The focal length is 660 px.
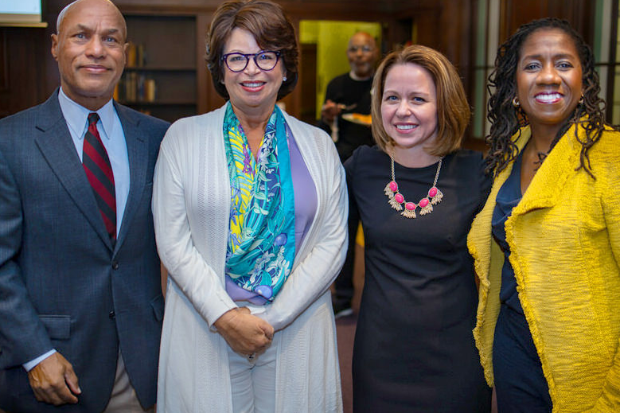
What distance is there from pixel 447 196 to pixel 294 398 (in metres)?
0.71

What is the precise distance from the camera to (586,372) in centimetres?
162

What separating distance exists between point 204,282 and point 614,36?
3926mm

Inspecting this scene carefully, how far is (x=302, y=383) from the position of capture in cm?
188

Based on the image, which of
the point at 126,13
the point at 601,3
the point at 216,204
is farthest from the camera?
the point at 126,13

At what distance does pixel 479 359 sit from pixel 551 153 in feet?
2.01

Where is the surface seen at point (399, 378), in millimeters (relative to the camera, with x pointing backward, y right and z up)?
(-1888, 255, -486)

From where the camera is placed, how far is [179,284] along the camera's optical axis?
177 centimetres

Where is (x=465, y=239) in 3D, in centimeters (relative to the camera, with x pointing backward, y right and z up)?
(-184, 43, -9)

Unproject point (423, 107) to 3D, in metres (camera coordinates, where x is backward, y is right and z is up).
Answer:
(-1.84, 0.32, 0.28)

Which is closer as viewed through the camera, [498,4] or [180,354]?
[180,354]

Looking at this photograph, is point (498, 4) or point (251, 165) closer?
point (251, 165)

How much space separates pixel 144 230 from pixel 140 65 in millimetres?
5762

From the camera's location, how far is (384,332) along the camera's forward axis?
6.18ft

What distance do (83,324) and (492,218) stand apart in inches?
44.2

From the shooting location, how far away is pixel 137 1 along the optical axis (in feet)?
22.6

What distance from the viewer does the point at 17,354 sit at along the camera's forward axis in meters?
1.70

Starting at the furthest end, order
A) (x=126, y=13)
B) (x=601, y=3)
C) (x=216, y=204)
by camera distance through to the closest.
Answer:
(x=126, y=13)
(x=601, y=3)
(x=216, y=204)

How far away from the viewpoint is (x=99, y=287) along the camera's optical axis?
69.6 inches

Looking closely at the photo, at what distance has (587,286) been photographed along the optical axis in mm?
1597

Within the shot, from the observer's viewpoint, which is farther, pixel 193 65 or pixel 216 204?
pixel 193 65

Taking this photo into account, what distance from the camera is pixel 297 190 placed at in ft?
6.04

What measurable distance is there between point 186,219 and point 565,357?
3.36 ft
